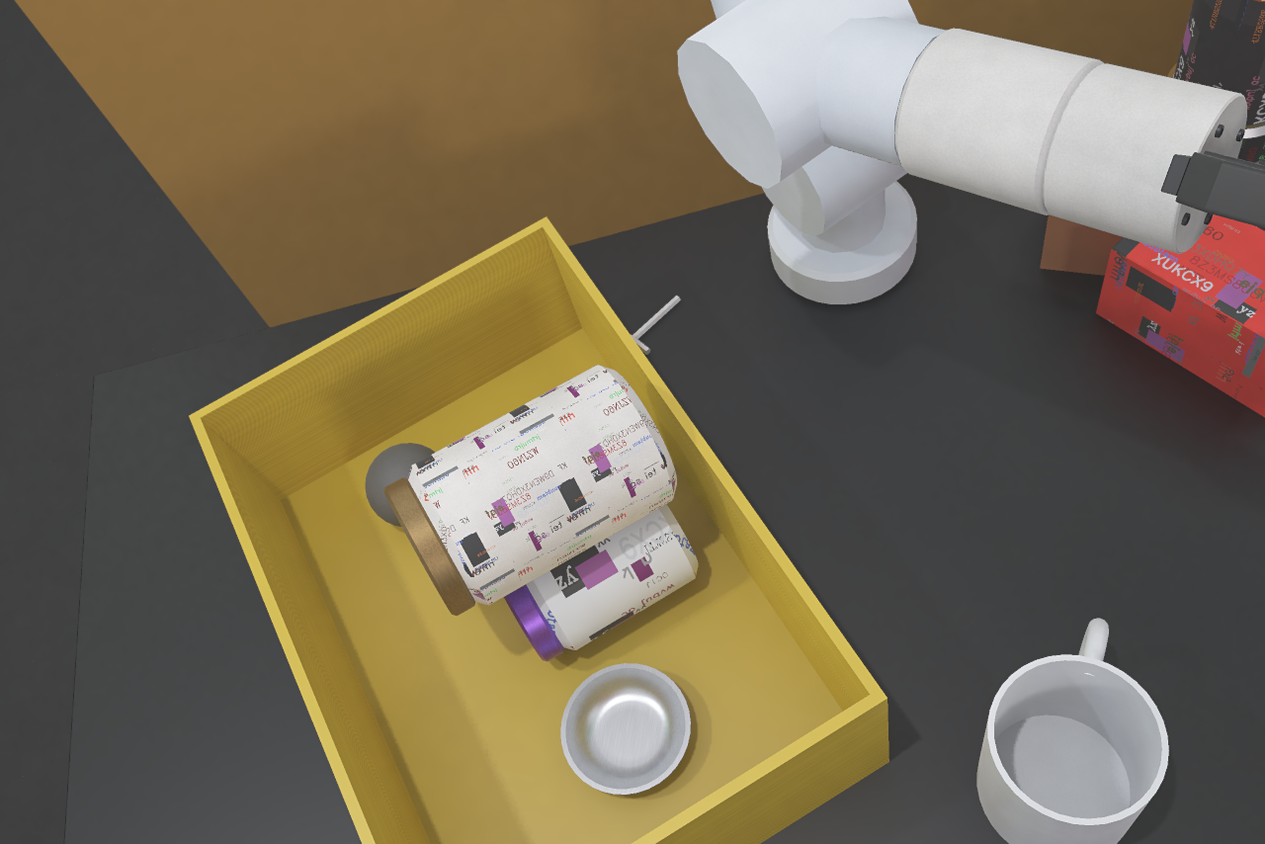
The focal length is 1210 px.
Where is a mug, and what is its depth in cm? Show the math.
Location: (1070, 750)
Opposite edges: (981, 804), (1152, 702)
Size in the image = √((1152 − 981)² + (804 − 702)²) = 199 px
Real size ≈ 10.7 cm
Distance = focal length × real size ÷ size in the image = 1210 × 10.7 ÷ 199 = 65.1 cm
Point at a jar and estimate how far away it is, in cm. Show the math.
Location: (604, 584)
Opposite edges: (523, 632), (686, 540)
Size in the image = √((686 − 523)² + (632 − 540)²) = 187 px
Real size ≈ 10.9 cm
Distance = focal length × real size ÷ size in the image = 1210 × 10.9 ÷ 187 = 70.5 cm
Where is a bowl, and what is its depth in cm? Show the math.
Location: (626, 728)
Opposite edges: (578, 776), (672, 681)
Size in the image = √((672 − 578)² + (776 − 681)²) = 134 px
Real size ≈ 7.8 cm
Distance = focal length × real size ÷ size in the image = 1210 × 7.8 ÷ 134 = 70.4 cm
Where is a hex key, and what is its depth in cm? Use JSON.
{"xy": [652, 323], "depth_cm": 87.7}
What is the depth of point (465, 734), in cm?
74.8
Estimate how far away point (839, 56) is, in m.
0.531
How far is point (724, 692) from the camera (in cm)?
73.1
